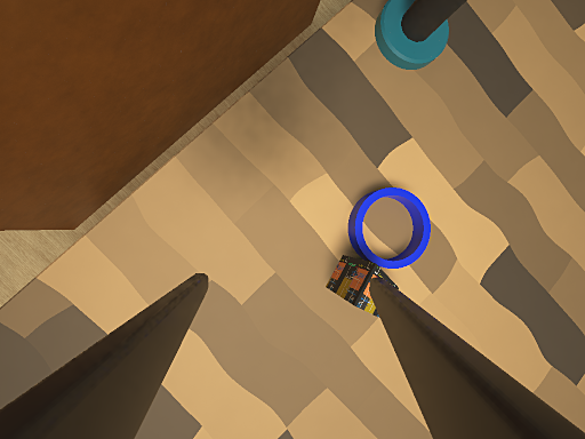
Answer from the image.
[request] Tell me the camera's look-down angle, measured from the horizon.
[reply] 80°
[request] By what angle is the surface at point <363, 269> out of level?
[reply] 90°
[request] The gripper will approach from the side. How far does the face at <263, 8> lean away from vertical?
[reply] 0°
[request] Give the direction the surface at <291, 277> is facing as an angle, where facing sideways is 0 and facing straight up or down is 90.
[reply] 90°
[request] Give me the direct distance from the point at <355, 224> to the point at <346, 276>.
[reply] 6 cm
